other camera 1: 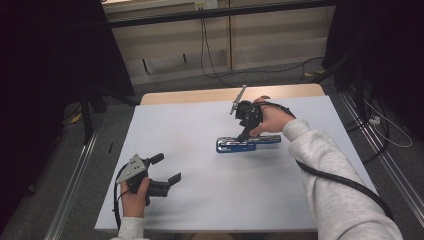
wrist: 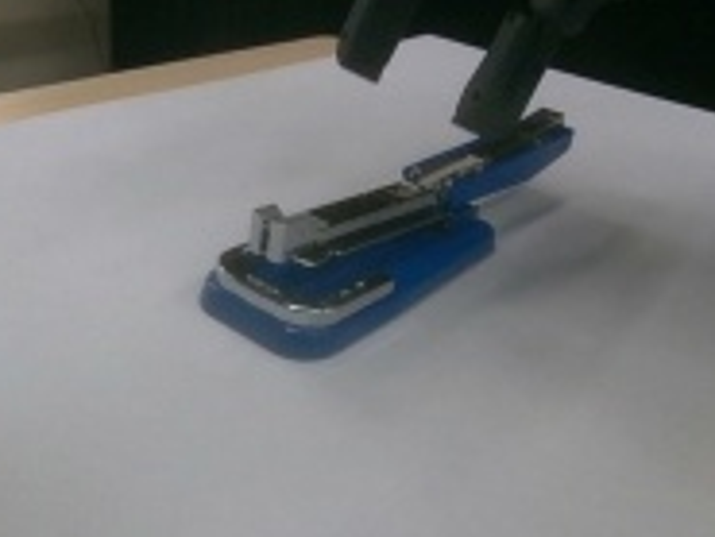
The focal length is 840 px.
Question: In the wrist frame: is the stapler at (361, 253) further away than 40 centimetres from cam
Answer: no

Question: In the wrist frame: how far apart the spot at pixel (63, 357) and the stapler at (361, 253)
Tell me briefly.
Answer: It comes to 11.1 centimetres.

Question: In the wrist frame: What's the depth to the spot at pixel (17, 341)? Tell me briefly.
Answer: Approximately 25.9 centimetres.

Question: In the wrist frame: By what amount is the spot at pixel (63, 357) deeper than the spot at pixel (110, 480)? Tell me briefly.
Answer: The gap is 4.4 centimetres.

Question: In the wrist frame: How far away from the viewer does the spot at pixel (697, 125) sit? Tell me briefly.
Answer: 60.4 centimetres.

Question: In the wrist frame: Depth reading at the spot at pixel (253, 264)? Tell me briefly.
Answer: Somewhere near 29.3 centimetres.

